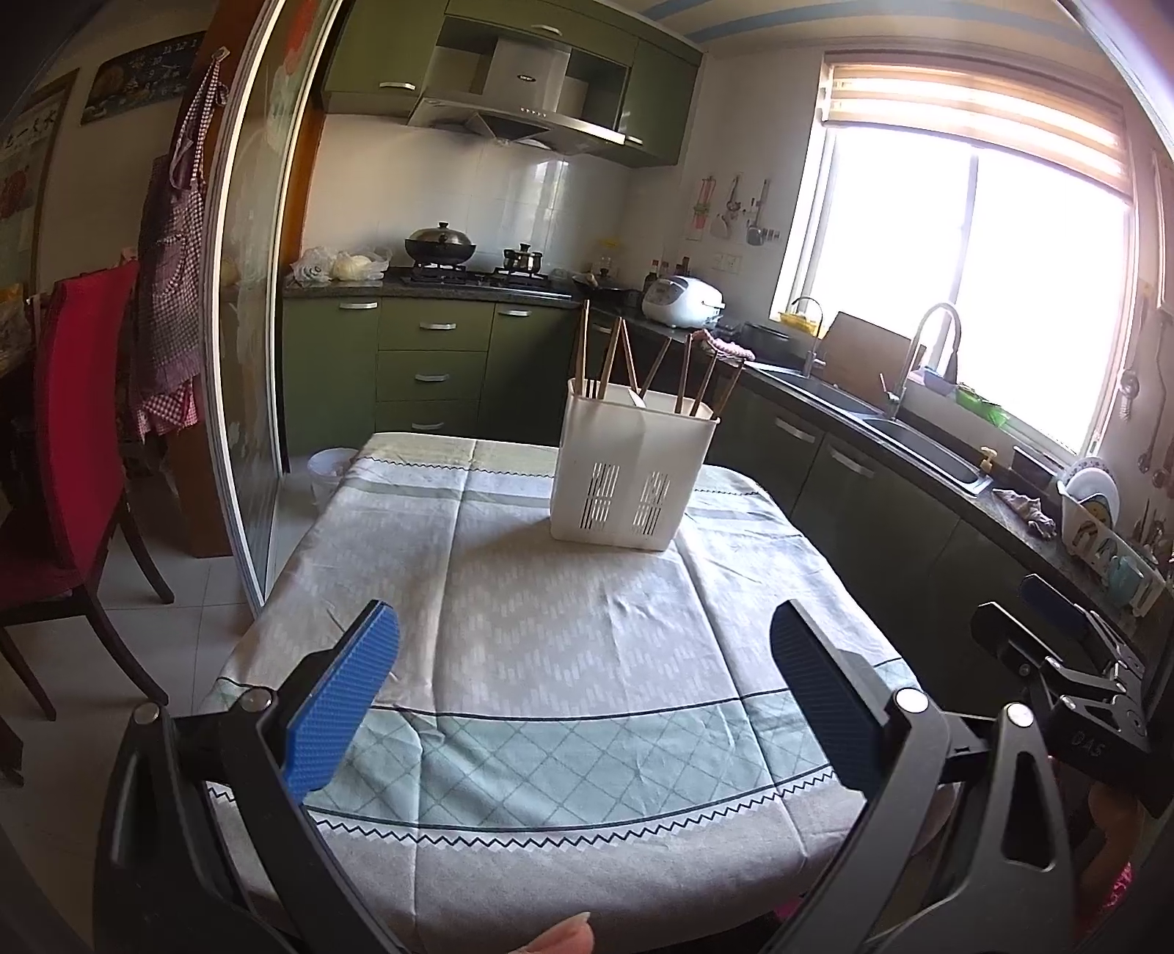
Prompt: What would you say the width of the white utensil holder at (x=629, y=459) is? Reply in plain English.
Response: Around 0.4 feet across.

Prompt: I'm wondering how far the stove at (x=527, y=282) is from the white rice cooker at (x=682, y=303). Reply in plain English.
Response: Estimated: 2.5 feet.

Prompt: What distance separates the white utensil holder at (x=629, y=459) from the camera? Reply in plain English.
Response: Approximately 1.4 feet.

